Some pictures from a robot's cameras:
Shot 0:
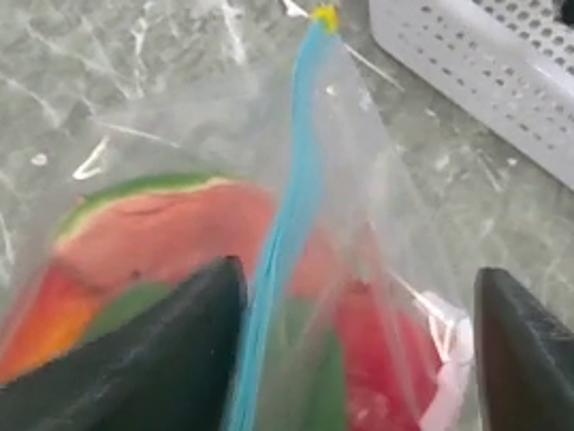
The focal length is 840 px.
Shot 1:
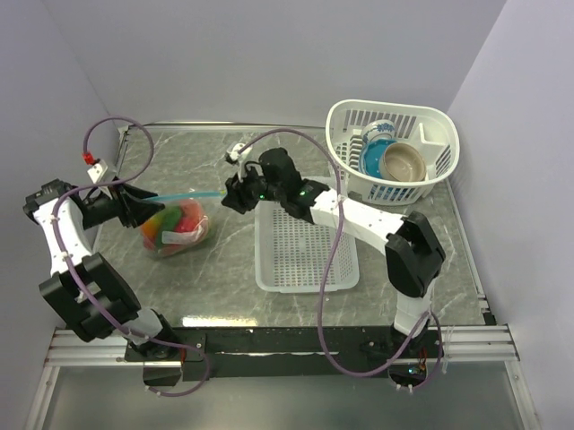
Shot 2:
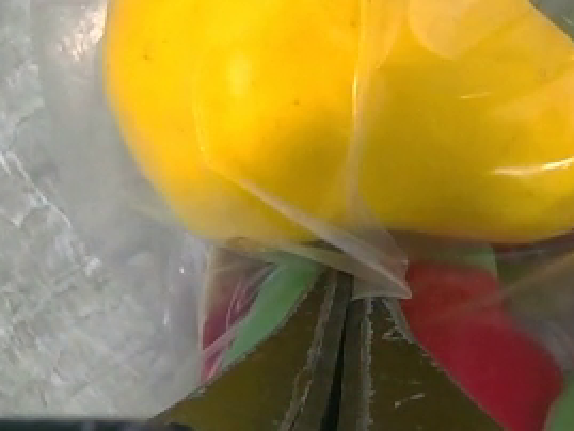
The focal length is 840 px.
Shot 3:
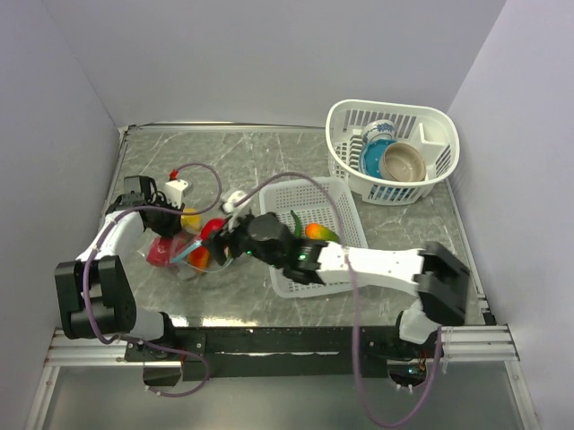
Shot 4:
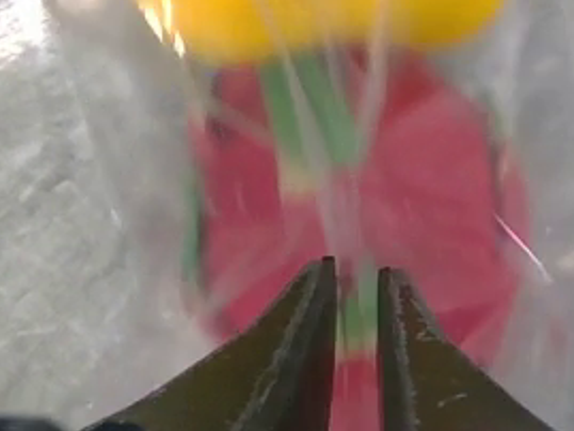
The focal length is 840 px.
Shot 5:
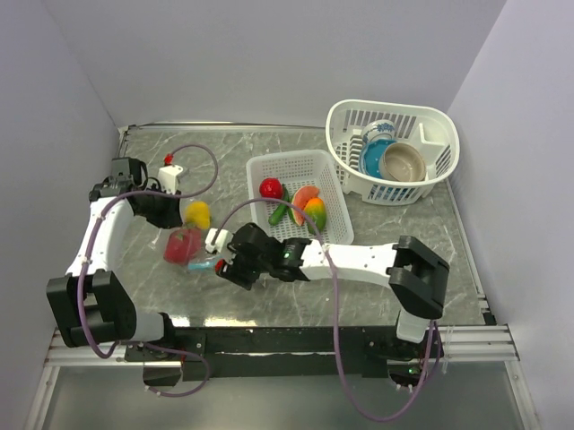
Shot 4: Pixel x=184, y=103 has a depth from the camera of 270 millimetres.
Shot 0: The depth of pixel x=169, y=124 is 455 millimetres.
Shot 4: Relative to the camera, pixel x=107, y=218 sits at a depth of 280 millimetres.
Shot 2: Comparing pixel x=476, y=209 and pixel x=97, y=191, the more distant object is pixel x=97, y=191.
